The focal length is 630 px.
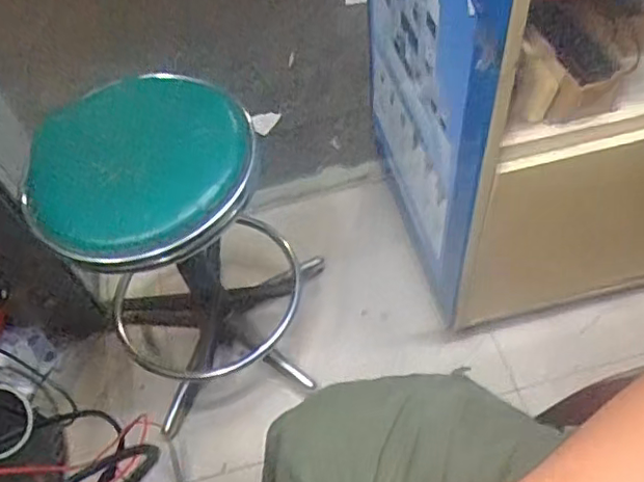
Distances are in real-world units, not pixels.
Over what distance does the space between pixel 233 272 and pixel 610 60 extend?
95.2cm

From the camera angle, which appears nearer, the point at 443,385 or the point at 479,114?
the point at 443,385

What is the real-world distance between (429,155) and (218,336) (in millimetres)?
542

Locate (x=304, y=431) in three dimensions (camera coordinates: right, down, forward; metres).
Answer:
(-0.016, 0.178, 0.589)

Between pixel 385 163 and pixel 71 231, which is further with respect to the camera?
pixel 385 163

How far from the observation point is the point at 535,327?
4.249ft

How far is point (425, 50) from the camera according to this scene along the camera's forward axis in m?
0.971

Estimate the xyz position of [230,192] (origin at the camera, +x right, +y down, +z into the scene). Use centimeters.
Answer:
(-11.9, -6.2, 81.6)

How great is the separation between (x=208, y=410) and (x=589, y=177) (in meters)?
0.792

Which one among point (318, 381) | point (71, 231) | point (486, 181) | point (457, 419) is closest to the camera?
point (457, 419)

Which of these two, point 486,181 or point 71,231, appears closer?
point 71,231

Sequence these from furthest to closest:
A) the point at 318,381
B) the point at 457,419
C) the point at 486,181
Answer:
the point at 318,381 → the point at 486,181 → the point at 457,419

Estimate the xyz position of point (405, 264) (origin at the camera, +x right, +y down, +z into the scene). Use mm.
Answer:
(197, 55, 1487)

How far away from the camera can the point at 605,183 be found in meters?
0.943

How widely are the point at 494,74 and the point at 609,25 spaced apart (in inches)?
11.33

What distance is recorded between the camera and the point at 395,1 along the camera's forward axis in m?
1.074

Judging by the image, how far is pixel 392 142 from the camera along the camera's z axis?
1.415 metres

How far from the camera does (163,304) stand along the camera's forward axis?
1.287m

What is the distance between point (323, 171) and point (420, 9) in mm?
699

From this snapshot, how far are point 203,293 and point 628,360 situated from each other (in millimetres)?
846

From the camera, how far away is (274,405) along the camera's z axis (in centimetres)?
122.5

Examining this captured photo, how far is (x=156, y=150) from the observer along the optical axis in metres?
0.851

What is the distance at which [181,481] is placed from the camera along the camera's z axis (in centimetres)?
115.3
